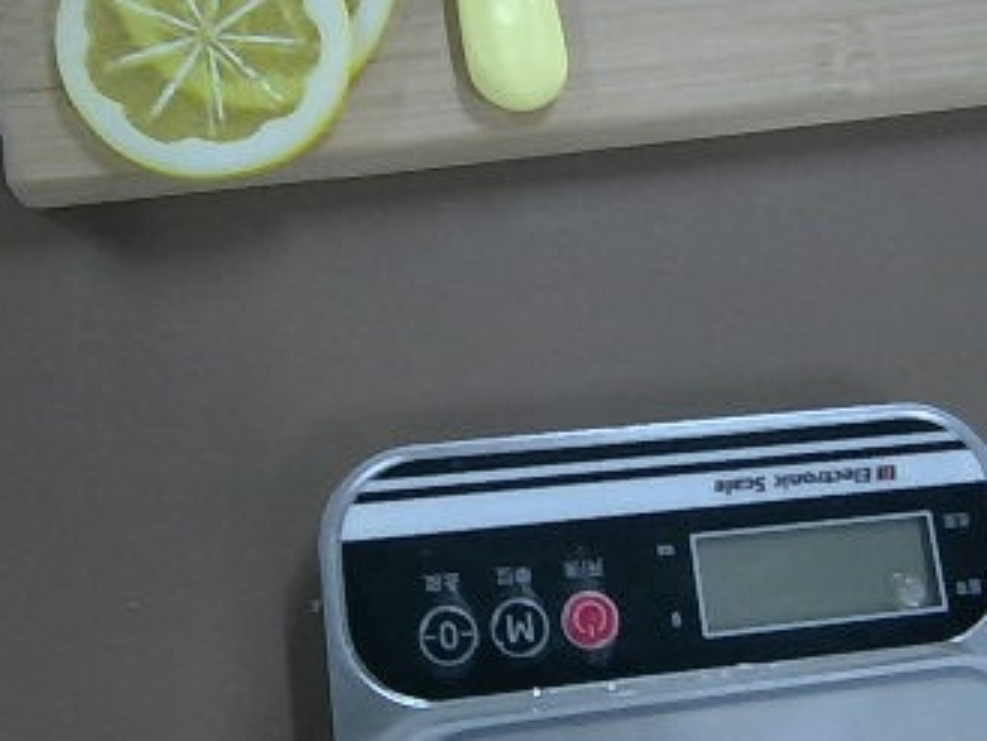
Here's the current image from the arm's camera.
Input: For the LCD display, is its width over 5 cm?
A) Yes
B) No
Output: B) No
Input: How long is the LCD display in actual size?
A) 10.5 cm
B) 5.3 cm
Output: B) 5.3 cm
Input: Please give distance of the LCD display located at (814,577) from the red button located at (589,625).
A) 8.9 cm
B) 1.5 cm
C) 4.9 cm
D) 2.7 cm
Output: C) 4.9 cm
